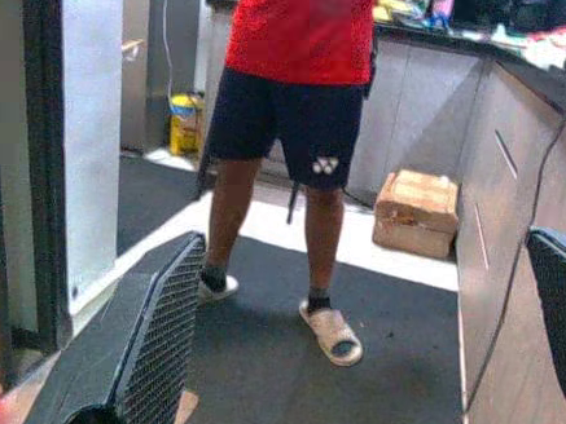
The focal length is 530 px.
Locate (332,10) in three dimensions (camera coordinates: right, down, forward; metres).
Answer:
(0.106, -0.431, 1.093)

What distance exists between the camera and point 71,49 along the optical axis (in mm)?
1045

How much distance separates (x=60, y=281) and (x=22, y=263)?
0.08m

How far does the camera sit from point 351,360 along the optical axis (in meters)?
1.31

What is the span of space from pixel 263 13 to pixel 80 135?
1.549 feet

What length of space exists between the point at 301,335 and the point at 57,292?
598 millimetres

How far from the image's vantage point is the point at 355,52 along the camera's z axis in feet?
3.75

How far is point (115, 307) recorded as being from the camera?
8.4 centimetres

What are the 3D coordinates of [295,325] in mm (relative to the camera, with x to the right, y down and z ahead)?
(37, 301, 1427)

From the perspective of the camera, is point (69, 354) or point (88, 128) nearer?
point (69, 354)

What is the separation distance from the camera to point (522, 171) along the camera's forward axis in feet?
3.66

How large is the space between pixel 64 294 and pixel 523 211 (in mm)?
992

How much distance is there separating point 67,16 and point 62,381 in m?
1.09

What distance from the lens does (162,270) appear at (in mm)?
92

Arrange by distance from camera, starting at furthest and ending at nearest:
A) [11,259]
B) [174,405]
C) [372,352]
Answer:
[372,352] → [11,259] → [174,405]

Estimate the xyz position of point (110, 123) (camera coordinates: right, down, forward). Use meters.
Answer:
(-0.395, -0.206, 1.218)

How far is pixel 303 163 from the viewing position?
1.22 m

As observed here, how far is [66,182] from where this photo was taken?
3.658 feet

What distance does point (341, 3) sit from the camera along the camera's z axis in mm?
1087

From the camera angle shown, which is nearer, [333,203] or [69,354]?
[69,354]

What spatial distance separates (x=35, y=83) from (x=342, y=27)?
0.63 m

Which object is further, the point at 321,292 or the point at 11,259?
the point at 321,292

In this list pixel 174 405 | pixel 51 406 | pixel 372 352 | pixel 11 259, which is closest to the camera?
pixel 51 406
